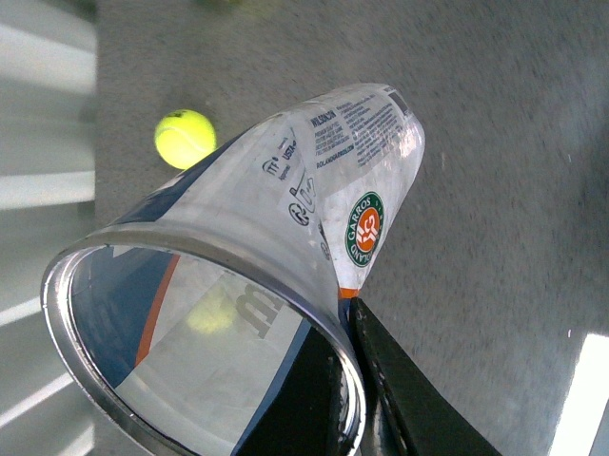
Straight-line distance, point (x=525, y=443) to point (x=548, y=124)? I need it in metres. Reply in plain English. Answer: The real-world distance between point (x=525, y=443) and point (x=548, y=124) is approximately 0.335 m.
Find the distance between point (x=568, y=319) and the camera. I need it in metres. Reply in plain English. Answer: Point (x=568, y=319) lies at roughly 0.376 m from the camera.
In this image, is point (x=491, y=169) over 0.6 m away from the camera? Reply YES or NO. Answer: NO.
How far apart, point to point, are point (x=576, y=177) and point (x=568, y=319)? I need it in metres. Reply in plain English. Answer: A straight line from point (x=576, y=177) to point (x=568, y=319) would be 0.141 m long.
